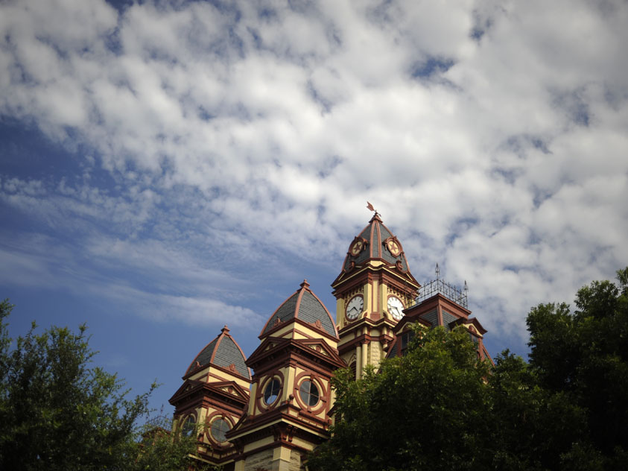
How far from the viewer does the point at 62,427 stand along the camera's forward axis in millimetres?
22298

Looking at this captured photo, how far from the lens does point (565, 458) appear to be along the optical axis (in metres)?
20.2

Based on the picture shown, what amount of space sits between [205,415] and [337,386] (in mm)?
15548

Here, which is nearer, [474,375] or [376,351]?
[474,375]

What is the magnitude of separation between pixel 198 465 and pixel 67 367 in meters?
17.6

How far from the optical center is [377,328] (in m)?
44.9

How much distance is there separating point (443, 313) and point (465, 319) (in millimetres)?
1402

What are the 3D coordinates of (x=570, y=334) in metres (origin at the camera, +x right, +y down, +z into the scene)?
(10.35, 4.00, 24.31)

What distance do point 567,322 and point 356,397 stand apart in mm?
9693

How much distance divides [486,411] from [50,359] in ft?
57.4

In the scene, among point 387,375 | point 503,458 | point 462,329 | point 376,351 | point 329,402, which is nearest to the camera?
point 503,458

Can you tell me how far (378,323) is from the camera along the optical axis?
4484 cm

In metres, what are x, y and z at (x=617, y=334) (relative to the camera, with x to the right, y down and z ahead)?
(11.59, 3.81, 23.06)

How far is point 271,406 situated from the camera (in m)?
34.7

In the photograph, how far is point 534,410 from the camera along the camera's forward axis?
72.5ft

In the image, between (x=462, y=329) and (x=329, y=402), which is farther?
(x=329, y=402)

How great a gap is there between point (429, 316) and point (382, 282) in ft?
27.0

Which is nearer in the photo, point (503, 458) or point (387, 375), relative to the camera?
point (503, 458)

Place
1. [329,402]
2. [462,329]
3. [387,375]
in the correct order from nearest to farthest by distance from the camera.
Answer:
[387,375], [462,329], [329,402]

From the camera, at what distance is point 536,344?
25.8m

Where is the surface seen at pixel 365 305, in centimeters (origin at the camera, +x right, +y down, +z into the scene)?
(398, 548, 4632)

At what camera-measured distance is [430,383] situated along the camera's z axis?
24.1m

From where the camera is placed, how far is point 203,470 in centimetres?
3293
